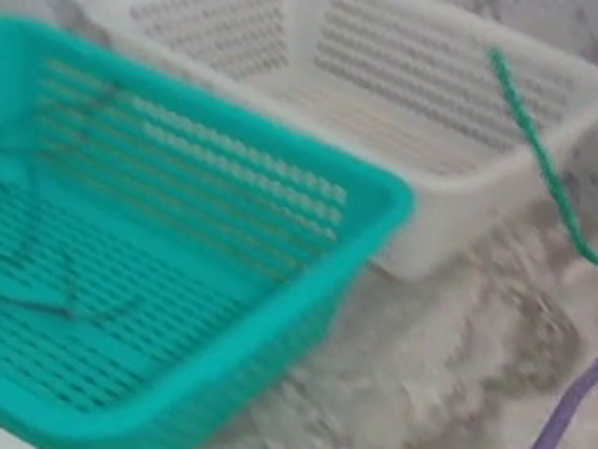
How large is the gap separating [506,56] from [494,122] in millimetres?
54

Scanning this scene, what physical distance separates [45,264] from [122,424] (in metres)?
0.270

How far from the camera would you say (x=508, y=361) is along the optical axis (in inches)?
22.05

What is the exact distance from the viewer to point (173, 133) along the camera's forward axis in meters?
0.605

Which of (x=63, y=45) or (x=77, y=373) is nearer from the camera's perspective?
(x=77, y=373)

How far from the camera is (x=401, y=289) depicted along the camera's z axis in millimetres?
614

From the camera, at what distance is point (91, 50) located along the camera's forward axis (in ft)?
2.076

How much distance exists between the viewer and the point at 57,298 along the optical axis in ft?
1.875

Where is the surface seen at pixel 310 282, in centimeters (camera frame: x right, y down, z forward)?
(0.6, 2.8, 43.8)

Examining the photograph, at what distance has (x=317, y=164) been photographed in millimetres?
546

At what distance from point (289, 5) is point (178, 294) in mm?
366

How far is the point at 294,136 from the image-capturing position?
555 millimetres

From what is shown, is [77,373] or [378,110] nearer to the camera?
[77,373]

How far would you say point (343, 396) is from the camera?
0.522 metres

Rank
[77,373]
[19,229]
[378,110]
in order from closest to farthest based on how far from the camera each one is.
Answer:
[77,373] → [19,229] → [378,110]

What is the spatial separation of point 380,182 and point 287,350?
0.108 metres

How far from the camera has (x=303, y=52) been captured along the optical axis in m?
0.866

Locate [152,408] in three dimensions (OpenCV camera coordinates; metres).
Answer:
(-0.057, 0.072, 0.360)

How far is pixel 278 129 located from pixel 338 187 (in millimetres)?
54

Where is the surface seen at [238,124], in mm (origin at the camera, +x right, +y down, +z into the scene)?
(-35, -60, 572)

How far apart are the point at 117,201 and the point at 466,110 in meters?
0.305

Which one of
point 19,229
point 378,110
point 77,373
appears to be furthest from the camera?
point 378,110

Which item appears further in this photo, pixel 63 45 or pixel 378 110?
pixel 378 110
